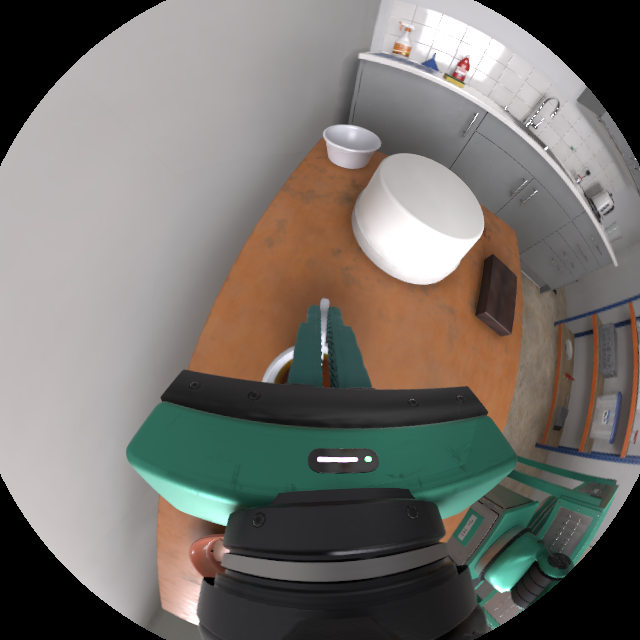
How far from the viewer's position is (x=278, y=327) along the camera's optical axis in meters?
0.287

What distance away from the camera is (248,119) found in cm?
32.0

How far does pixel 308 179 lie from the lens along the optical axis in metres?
0.348

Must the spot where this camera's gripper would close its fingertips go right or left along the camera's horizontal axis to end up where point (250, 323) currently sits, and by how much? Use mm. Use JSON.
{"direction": "left", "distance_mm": 99}

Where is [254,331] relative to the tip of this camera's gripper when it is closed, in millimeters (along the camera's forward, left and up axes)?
(75, 93, -18)

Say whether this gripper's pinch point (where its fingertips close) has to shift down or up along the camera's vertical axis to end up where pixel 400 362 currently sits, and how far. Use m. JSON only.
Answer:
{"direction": "down", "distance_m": 0.063}

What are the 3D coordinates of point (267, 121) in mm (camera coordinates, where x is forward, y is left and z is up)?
(383, 140, 528)

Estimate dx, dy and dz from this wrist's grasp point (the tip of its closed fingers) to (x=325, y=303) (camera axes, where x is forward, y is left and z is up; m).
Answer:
(-0.007, -0.002, 0.013)

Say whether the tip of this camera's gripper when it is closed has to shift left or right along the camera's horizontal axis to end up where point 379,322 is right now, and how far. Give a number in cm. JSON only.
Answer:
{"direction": "right", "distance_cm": 8.2}

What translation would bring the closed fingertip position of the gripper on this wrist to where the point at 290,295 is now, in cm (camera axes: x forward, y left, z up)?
(8.9, 4.5, 3.2)

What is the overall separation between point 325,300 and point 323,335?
0.113ft

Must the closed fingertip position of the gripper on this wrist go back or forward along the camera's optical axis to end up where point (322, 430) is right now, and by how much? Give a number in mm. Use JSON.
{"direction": "back", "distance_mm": 150}

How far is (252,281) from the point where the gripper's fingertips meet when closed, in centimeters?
14.6

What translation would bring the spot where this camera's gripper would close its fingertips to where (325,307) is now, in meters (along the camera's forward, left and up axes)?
(-0.006, -0.002, 0.009)

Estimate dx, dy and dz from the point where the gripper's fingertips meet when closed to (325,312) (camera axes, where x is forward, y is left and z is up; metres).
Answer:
(-0.005, -0.002, 0.005)

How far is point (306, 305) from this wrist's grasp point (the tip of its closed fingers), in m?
0.092

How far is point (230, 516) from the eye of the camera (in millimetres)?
35

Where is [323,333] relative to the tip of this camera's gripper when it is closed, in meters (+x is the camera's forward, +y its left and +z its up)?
(0.000, 0.000, -0.016)
